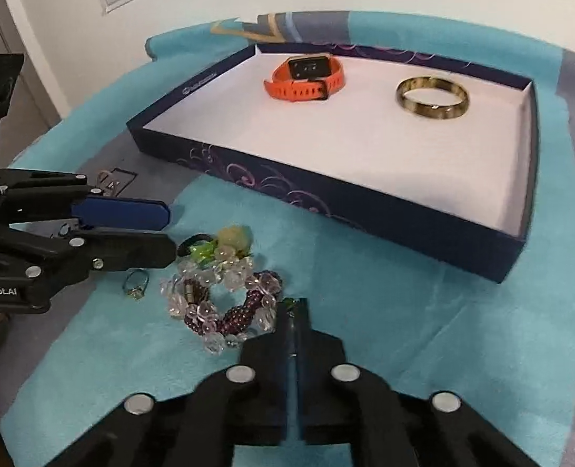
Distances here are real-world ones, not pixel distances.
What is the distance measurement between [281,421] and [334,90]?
10.04 inches

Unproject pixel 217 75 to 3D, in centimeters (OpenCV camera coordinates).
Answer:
(-7.4, -16.6, 30.5)

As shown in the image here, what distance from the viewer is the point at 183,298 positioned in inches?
5.45

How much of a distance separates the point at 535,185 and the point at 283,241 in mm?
130

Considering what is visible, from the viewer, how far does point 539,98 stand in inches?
8.33

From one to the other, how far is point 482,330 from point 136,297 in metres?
0.172

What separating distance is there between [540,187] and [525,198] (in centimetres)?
5.1

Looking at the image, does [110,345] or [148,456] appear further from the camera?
[110,345]

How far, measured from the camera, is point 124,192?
23.3 cm

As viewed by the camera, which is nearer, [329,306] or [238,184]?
[329,306]

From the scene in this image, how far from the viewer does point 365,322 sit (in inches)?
5.08

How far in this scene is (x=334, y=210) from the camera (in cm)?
16.1

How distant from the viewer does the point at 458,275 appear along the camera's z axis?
0.132 meters

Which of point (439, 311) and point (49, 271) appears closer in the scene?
point (49, 271)

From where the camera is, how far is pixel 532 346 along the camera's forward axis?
10.0cm

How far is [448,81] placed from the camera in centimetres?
22.8

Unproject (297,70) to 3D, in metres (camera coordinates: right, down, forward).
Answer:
(0.009, -0.157, 0.283)
